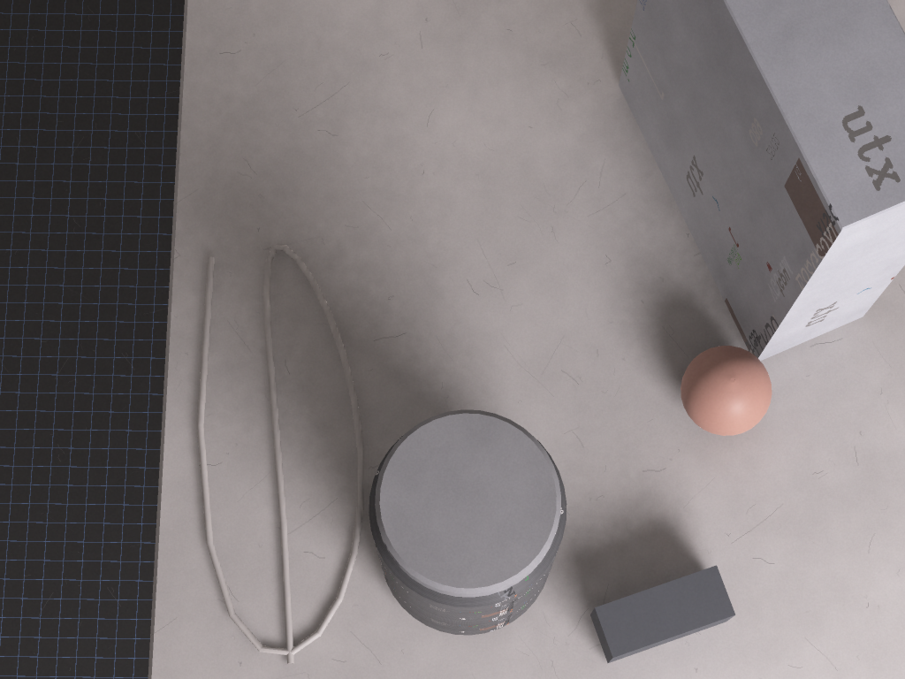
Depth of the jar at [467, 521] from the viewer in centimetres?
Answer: Roughly 74.4 cm.
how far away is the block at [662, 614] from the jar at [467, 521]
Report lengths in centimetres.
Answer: Estimated: 14.5 cm.
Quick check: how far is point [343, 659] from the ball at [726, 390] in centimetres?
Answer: Around 21.8 cm.
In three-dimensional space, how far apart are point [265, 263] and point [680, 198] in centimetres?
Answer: Close to 20.7 cm.
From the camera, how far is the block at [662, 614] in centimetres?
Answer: Roughly 84.5 cm.
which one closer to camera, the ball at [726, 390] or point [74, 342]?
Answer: The ball at [726, 390] is closer.
